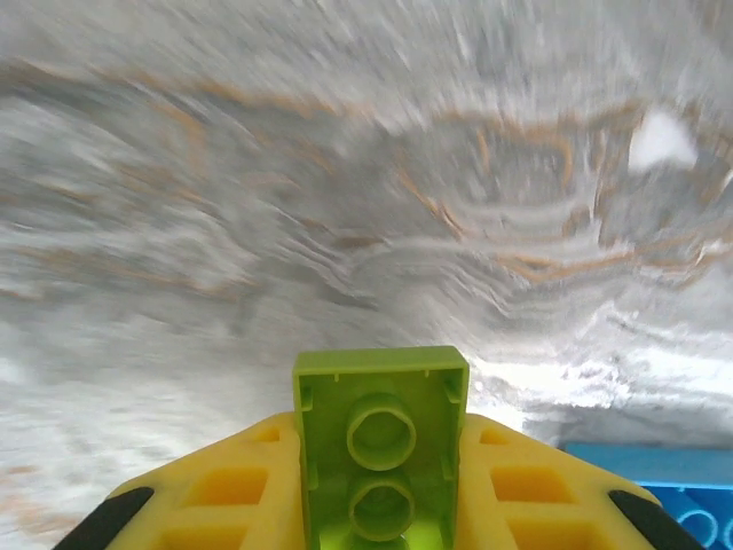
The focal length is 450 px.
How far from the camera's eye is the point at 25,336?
0.12m

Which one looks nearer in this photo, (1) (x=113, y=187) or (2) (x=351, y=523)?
(2) (x=351, y=523)

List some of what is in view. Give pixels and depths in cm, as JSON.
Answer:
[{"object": "lime brick", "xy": [380, 447], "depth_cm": 8.3}]

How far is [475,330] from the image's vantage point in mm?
133

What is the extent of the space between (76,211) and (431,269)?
0.10 meters

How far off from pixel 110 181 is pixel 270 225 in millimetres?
44

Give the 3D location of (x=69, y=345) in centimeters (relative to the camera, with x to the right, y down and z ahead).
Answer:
(-8.4, 1.9, 12.4)

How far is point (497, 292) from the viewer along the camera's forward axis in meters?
0.13

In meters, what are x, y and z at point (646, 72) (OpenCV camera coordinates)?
(0.079, -0.058, 0.128)

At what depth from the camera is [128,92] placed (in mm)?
116

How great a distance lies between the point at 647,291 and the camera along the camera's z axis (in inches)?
5.38

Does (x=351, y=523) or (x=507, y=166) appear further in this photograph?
(x=507, y=166)

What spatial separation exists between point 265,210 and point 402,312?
4.8 centimetres

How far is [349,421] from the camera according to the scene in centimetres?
8.0

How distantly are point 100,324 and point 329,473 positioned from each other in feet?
0.27

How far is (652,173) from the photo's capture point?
0.13 meters

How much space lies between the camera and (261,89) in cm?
11.9
